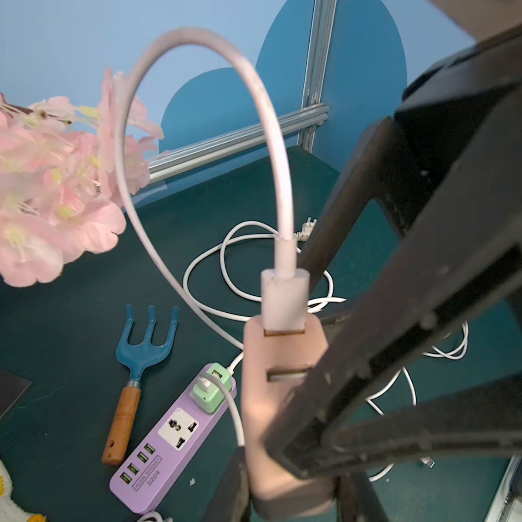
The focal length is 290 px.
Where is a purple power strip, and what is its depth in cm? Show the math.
Pixel: (166, 474)
Endpoints: (156, 423), (195, 453)
Size in the image = sqrt((195 - 156)^2 + (453 - 423)^2) = 49 px
True size ≈ 5.3 cm
Distance = focal length * true size / size in the image = 290 * 5.3 / 49 = 31.4 cm
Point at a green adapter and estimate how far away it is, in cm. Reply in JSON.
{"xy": [212, 389], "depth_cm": 32.5}
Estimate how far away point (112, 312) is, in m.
0.432
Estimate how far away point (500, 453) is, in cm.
6.4
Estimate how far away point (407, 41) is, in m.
0.551
